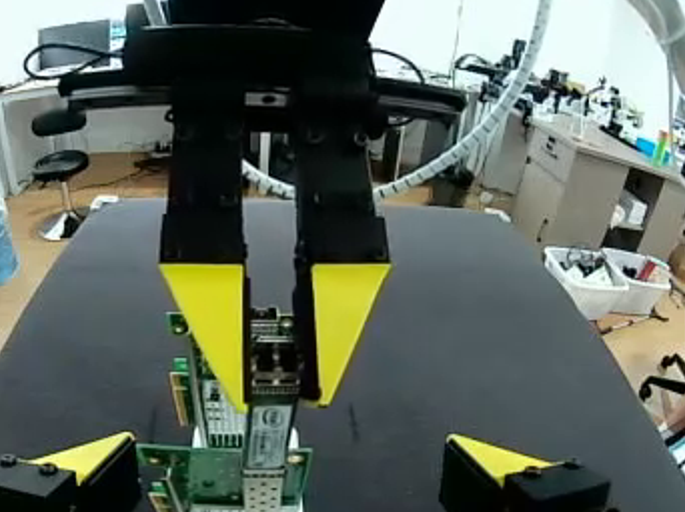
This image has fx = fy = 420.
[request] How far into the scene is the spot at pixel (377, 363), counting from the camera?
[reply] 0.386 metres.
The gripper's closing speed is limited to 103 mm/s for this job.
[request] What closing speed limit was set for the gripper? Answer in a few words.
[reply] 103 mm/s
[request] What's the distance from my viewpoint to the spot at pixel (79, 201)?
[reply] 2.221 metres.
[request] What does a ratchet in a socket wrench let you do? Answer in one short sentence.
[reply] It lets you keep turning a fastener in one direction without taking the wrench off between strokes.
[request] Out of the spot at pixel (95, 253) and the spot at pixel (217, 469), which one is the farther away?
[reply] The spot at pixel (95, 253).
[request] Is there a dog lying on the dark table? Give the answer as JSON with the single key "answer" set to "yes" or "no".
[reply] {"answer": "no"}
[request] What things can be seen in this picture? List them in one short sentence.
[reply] There are yellow-tipped black grippers, green circuit boards, a dark table, a black stool, white bins, a cabinet and a ribbed hose.
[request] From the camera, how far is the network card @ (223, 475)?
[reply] 0.144 metres.
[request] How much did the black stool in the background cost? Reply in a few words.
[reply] The photo can't show that.
